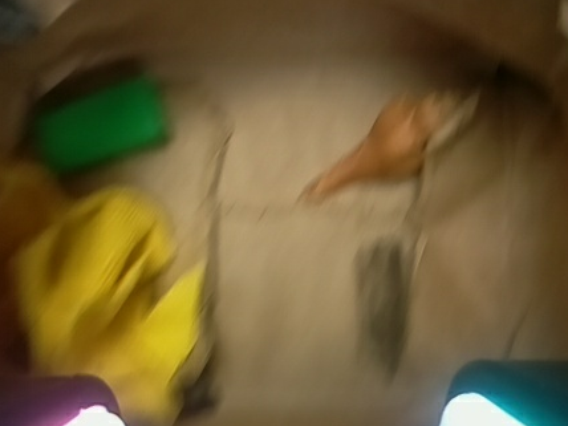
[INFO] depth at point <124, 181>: 22.8 cm
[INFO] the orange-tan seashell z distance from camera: 20.9 cm
